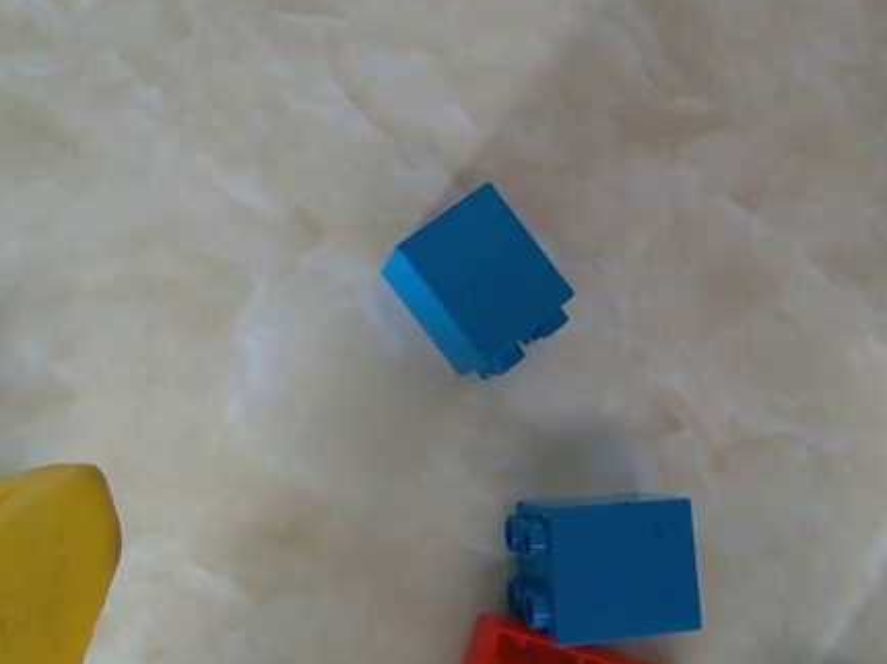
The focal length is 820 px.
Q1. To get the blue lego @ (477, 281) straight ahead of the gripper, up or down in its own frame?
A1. down

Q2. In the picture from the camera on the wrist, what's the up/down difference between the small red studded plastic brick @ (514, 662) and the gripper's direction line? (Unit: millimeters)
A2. 114 down

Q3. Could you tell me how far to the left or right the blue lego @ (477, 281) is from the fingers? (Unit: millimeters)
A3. 11 left

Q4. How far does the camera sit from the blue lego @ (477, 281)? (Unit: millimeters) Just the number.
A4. 210

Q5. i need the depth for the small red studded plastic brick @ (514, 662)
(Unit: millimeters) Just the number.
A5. 198

